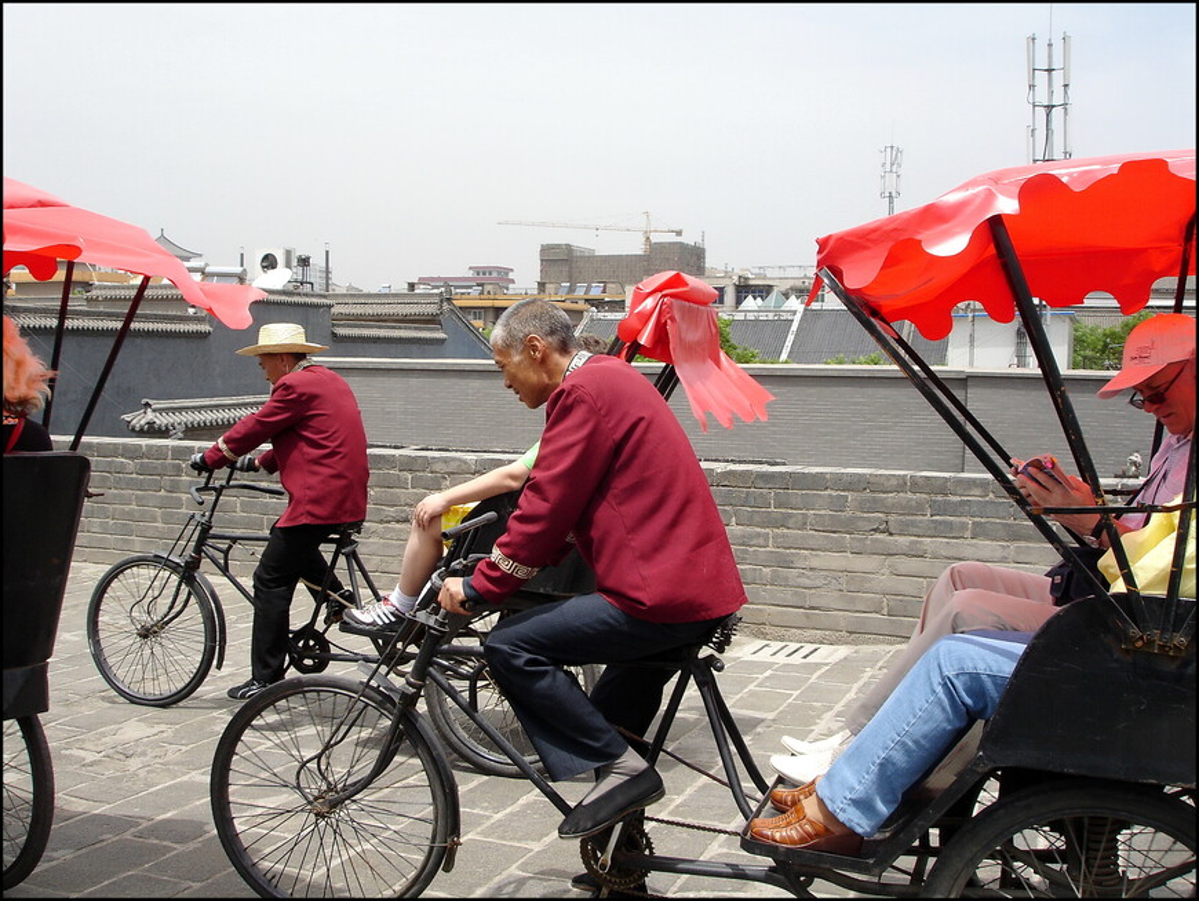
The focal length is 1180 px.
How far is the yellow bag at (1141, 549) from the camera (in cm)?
310.7
